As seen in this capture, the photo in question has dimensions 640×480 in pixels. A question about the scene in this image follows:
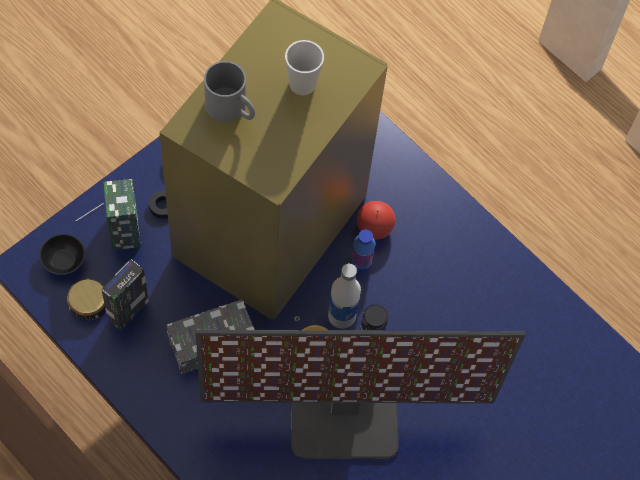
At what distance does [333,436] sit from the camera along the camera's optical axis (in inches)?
117.27

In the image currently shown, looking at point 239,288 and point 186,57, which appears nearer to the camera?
point 239,288

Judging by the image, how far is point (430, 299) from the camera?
313.4 centimetres

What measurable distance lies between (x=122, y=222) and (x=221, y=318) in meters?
0.289

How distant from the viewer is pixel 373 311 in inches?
116.91

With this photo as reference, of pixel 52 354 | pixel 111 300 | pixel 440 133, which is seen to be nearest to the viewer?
pixel 111 300

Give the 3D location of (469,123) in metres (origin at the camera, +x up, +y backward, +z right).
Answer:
(0.336, -4.194, 0.431)

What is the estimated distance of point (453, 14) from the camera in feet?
14.295

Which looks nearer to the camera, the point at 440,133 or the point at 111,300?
the point at 111,300

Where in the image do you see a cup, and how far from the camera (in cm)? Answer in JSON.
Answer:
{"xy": [303, 66], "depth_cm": 271.7}

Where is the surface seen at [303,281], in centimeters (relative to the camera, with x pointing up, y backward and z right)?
(-9.0, -313.8, -3.6)

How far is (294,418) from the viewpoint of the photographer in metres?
2.992

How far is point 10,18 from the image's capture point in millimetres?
4275

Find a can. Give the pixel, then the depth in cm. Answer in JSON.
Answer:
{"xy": [86, 299], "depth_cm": 305.7}

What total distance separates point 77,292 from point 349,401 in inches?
24.82

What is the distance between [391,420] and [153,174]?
2.524ft

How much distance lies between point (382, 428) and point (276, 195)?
0.631m

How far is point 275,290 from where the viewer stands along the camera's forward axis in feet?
9.704

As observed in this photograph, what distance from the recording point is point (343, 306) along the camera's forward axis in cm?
298.9
